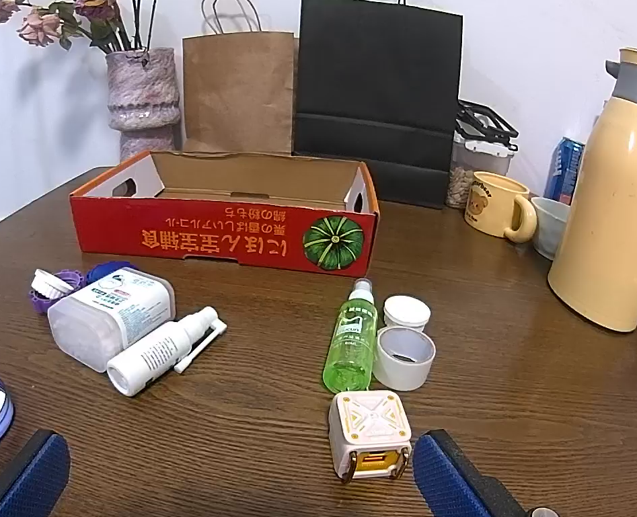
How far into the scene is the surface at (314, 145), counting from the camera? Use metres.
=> 0.640
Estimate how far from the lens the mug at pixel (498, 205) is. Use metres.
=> 0.566
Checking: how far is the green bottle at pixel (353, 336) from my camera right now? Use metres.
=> 0.279
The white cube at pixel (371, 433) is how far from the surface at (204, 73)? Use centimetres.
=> 65.7
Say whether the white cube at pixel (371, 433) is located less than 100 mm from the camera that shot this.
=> No.
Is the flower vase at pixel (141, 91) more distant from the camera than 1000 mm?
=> No.
